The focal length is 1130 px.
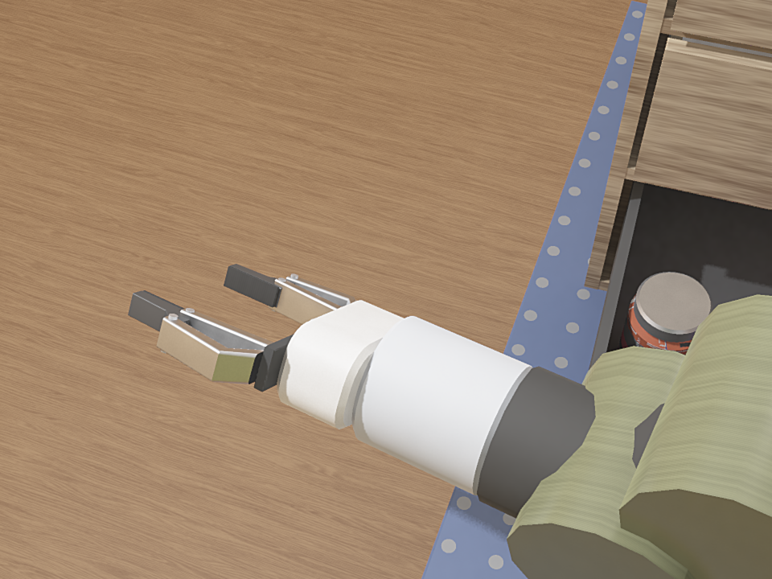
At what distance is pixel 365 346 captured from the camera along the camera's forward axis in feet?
1.825

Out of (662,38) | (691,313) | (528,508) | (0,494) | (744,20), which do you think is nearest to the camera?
(528,508)

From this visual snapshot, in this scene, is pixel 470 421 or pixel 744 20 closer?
pixel 470 421

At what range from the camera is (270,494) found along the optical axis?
1.816m

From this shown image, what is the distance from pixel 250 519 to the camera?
5.881 ft

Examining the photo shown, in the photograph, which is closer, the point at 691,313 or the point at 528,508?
the point at 528,508

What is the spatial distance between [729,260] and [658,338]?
0.189 metres

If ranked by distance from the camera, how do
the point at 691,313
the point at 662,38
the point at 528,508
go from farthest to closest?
the point at 662,38 > the point at 691,313 > the point at 528,508

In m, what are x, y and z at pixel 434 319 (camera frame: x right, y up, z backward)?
(0.087, -0.054, -2.010)

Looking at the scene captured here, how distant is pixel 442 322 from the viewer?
2.006 meters

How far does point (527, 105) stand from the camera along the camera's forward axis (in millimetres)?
2316

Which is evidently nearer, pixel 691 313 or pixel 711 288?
pixel 691 313

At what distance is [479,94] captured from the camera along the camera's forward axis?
2.336m

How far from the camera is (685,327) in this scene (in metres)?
0.813

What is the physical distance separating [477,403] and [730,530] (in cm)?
13.9

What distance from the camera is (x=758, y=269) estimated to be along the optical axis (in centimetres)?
97.0

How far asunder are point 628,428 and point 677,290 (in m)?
0.340

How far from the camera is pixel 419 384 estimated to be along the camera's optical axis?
21.55 inches

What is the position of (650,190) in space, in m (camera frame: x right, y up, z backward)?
(0.240, 0.090, -1.023)

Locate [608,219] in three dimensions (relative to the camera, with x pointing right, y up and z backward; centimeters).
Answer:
(17.8, 5.6, -90.3)

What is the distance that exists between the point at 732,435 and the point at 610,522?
71 mm

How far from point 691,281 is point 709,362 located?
0.369 meters

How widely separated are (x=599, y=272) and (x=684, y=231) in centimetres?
9.7
